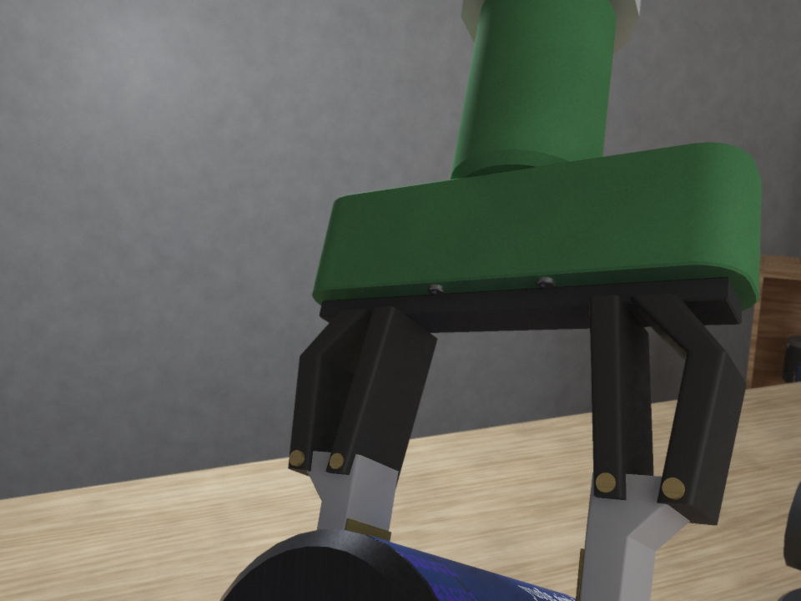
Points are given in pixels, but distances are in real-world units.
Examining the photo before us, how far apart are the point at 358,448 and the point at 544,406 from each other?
9.694 feet

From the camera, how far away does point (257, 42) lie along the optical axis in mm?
2435

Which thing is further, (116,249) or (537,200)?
(116,249)

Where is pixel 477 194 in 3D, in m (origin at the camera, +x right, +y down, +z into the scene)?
(0.023, -0.031, 0.233)

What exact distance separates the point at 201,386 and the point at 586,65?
2513 millimetres

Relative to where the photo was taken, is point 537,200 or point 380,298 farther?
point 380,298

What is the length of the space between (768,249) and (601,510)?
346.2cm

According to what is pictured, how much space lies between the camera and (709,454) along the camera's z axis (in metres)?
0.179

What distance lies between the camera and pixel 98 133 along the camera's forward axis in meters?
2.343

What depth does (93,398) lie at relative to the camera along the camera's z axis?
2514mm

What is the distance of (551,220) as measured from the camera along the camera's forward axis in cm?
21.6

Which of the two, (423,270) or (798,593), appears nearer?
(423,270)

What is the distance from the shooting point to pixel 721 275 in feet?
0.631

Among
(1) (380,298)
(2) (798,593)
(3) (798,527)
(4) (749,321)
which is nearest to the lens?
(1) (380,298)

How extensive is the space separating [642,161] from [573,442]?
0.805 meters

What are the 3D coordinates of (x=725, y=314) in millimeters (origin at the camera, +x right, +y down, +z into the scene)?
(81, 3, 199)

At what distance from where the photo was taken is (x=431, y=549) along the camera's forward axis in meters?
0.740

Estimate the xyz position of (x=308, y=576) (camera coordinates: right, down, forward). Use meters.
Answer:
(-0.018, 0.055, 0.159)

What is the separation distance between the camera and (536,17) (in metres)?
0.242

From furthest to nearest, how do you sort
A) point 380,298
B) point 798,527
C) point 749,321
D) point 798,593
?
point 749,321, point 798,593, point 798,527, point 380,298

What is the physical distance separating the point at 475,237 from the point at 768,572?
0.622 m

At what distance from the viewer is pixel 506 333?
2.968 metres

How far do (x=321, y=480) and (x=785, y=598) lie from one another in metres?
0.526
